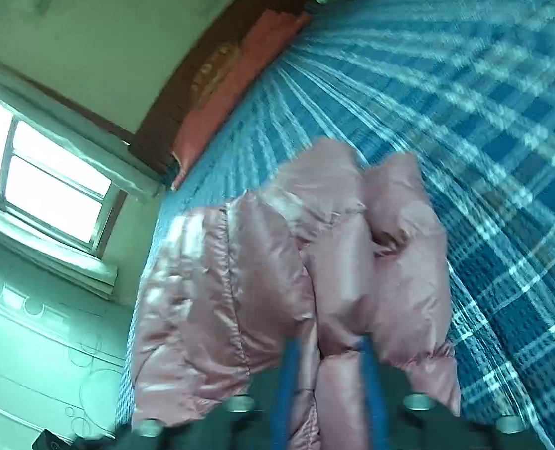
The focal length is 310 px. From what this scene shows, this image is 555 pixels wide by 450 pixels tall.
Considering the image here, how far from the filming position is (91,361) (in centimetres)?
190.9

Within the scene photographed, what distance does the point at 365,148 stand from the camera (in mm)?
263

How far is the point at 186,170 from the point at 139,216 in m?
0.908

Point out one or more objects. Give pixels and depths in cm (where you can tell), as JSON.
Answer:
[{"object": "red pillow", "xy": [236, 96], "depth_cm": 117.4}, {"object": "jacket", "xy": [286, 284]}, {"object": "bright window", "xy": [42, 180]}]

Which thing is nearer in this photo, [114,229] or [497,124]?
[497,124]

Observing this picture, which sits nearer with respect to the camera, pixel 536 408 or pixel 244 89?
pixel 536 408

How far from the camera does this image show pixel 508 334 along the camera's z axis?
0.100 m

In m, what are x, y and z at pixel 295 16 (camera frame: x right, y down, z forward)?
(0.036, -0.979, 1.181)

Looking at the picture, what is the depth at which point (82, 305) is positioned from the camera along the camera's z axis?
7.245 feet

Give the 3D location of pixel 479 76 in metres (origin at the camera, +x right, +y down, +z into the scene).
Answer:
(0.152, -0.128, 0.184)

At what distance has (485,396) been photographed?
94 millimetres

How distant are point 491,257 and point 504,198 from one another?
0.036 m

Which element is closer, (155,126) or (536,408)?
(536,408)

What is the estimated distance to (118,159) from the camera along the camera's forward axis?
1.682m

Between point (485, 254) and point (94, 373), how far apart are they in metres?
2.568

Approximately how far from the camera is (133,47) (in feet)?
4.735

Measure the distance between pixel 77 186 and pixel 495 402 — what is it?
8.440 ft

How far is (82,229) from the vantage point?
2219 mm
